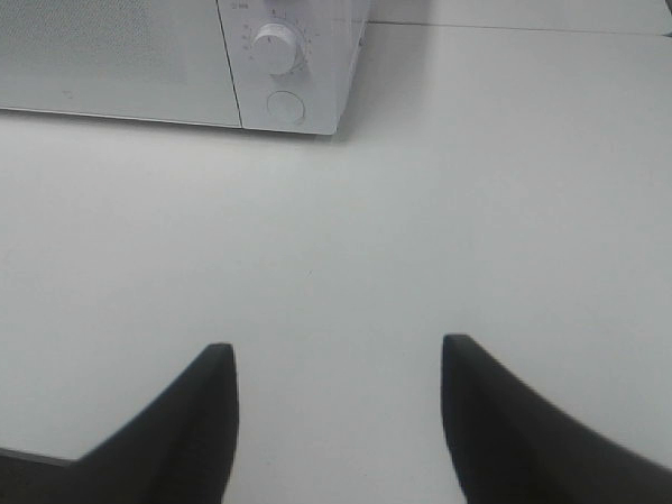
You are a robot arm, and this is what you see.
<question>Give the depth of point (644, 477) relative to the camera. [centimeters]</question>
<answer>7 centimeters.</answer>
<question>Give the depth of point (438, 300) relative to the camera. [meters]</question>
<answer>0.42 meters.</answer>
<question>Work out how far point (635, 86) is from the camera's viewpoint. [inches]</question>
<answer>23 inches.</answer>
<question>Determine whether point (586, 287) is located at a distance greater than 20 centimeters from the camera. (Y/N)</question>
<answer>Y.</answer>
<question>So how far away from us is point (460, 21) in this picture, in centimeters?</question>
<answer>69 centimeters.</answer>
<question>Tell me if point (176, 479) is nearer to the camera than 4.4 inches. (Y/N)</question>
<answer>Y.</answer>
